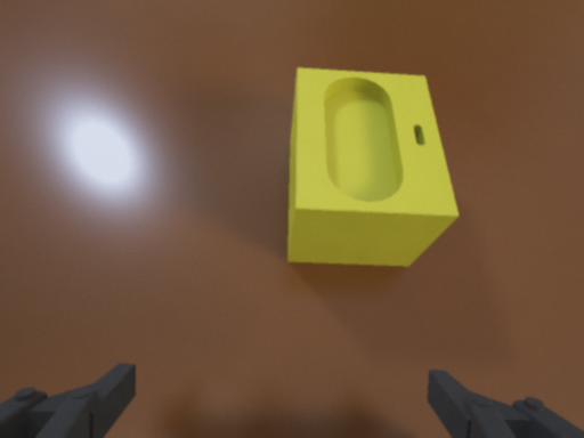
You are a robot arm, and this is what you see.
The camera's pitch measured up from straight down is 29 degrees.
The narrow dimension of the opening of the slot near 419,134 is 5 mm.
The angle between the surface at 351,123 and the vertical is 90 degrees.
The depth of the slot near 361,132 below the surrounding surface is 10 mm.
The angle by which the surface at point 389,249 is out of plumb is 0 degrees.
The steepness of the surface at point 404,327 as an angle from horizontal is 0 degrees.
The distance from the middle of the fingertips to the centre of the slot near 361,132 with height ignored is 120 mm.
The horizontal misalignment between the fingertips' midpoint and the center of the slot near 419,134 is 132 mm.
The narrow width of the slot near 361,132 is 36 mm.
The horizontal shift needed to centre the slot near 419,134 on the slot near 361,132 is 30 mm.
